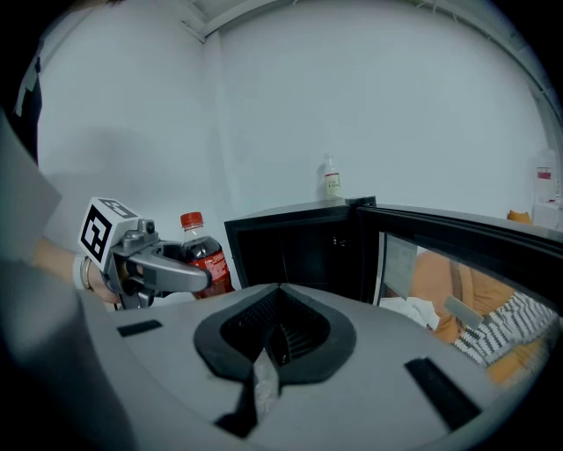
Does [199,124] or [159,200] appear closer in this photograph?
[159,200]

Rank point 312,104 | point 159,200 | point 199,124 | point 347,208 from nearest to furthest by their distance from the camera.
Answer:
point 347,208 → point 159,200 → point 312,104 → point 199,124

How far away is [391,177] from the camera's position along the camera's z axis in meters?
0.49

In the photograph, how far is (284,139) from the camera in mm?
588

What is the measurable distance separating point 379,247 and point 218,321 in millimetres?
268

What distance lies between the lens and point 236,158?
0.67m

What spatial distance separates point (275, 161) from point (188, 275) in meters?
0.62

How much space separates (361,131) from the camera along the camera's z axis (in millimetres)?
487

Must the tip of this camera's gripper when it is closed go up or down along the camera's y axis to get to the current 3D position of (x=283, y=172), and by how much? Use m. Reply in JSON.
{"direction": "up", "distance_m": 0.300}

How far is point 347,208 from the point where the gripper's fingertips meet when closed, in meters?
0.24

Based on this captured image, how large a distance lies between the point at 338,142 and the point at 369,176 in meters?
0.21

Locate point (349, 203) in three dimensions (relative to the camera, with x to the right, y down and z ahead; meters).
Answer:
(0.153, -0.045, 0.281)

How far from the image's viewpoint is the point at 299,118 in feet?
1.79

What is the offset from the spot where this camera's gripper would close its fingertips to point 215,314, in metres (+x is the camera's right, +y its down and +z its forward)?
(-0.026, -0.008, -0.052)

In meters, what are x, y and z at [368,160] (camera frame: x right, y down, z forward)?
(0.393, -0.282, 0.512)

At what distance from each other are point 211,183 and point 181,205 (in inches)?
8.73

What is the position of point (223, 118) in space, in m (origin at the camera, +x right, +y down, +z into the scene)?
(-0.350, -0.620, 0.633)

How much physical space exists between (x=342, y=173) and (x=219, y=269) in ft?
1.99

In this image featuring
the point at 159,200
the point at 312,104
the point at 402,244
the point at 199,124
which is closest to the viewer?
the point at 402,244

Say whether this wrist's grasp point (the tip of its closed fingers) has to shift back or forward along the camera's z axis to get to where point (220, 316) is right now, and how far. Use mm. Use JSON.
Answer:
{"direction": "back", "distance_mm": 54}

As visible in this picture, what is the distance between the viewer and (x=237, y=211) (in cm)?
72.9

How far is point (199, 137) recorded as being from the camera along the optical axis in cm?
62.0

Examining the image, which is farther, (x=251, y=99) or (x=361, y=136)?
(x=251, y=99)

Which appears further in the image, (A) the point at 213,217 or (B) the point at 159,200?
(A) the point at 213,217

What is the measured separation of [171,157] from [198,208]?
0.29m

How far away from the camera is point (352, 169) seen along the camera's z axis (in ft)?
1.78

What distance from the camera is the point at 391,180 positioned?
1.637 ft
